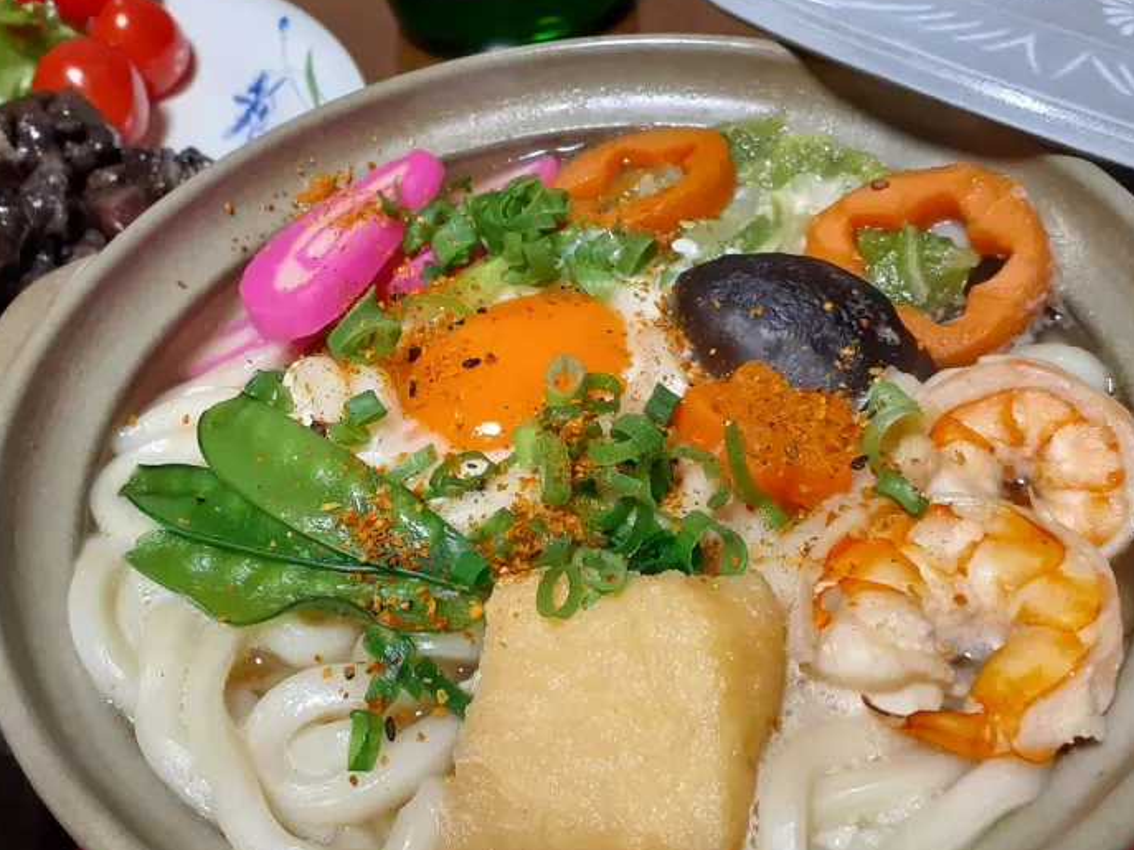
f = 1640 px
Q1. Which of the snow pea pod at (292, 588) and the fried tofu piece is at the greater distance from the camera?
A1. snow pea pod

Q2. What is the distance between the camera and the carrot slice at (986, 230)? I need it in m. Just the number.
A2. 0.310

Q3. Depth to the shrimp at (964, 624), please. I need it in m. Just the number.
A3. 0.257

